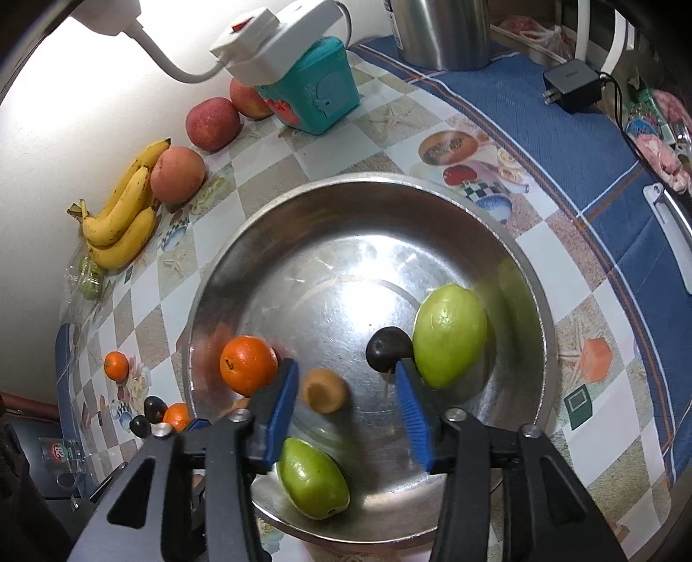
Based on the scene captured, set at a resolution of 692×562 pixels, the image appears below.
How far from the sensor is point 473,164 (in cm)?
16.9

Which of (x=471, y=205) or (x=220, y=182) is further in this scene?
(x=220, y=182)

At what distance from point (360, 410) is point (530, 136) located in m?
0.26

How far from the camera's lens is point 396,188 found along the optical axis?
0.496ft

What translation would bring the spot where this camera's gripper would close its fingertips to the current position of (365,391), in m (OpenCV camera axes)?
(0.012, 0.022, 0.027)

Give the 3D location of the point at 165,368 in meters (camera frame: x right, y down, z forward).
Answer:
(-0.180, 0.072, 0.216)

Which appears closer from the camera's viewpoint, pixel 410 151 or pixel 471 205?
pixel 471 205

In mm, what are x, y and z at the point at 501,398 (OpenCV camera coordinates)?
(89, 57, 123)

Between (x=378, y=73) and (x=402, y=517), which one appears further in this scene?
(x=378, y=73)

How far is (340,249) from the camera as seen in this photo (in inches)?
7.26

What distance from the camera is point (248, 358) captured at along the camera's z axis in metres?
0.15

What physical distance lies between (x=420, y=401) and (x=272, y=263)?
0.15 metres

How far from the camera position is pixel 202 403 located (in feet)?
0.53

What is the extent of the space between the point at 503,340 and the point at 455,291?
4.6 cm

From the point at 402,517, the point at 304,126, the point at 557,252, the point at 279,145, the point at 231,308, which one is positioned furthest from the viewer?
the point at 279,145

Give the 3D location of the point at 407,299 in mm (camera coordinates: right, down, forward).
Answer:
(39, 2, 163)

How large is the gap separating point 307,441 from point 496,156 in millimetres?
255

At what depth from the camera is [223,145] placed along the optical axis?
10.95 inches

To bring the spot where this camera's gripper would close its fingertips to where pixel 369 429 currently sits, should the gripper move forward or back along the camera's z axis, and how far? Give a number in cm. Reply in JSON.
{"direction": "forward", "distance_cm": 2.0}

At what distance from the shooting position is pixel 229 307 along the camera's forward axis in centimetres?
18.8

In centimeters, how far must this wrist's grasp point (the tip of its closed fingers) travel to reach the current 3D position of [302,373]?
5.4

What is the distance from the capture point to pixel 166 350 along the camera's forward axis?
0.22 metres

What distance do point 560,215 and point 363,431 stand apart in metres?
0.20

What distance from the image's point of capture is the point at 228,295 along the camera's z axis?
0.19 metres

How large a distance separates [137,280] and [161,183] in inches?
5.11

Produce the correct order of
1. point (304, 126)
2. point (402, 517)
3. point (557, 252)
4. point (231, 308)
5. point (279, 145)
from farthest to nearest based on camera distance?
point (279, 145) > point (304, 126) > point (231, 308) > point (557, 252) > point (402, 517)

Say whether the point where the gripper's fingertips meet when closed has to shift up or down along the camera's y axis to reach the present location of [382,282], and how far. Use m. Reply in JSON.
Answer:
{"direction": "up", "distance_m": 0.046}
